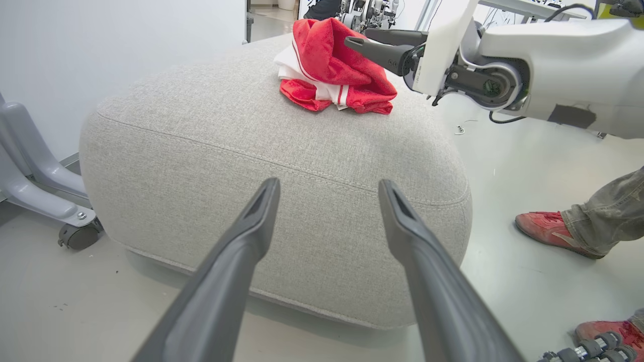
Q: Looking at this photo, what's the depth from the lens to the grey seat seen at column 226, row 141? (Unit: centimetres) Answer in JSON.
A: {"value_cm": 28.5}
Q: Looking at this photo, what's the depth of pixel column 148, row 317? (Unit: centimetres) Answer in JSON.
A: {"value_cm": 40.9}
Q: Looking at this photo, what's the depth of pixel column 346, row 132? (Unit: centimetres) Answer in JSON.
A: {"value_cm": 31.2}
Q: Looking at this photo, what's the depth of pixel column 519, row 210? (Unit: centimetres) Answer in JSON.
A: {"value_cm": 86.5}
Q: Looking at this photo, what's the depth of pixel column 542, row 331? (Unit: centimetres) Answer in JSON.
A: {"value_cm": 51.5}
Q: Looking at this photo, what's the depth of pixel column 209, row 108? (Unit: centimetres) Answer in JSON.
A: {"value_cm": 30.9}
